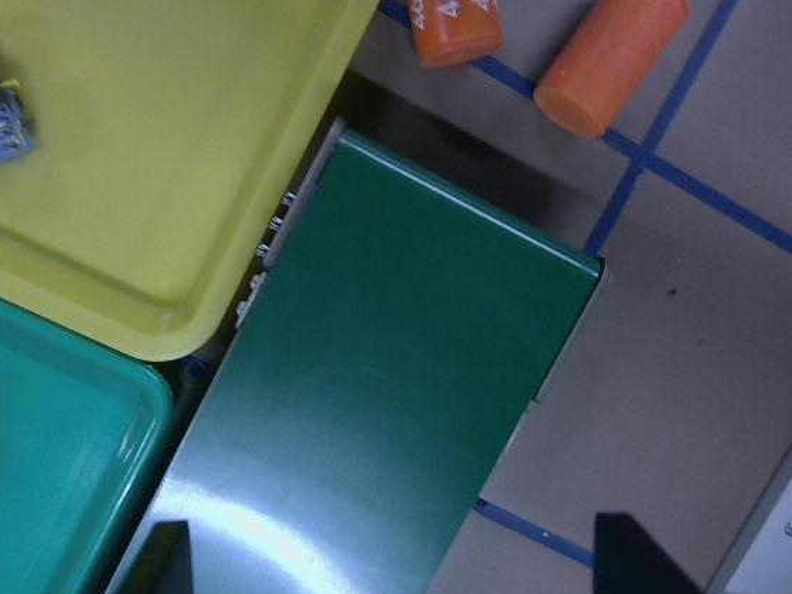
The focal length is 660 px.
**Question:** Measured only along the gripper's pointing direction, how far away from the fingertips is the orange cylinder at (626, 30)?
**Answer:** 20.9 cm

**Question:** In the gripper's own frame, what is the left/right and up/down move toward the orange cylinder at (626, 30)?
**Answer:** right 13.9 cm, then up 17.4 cm

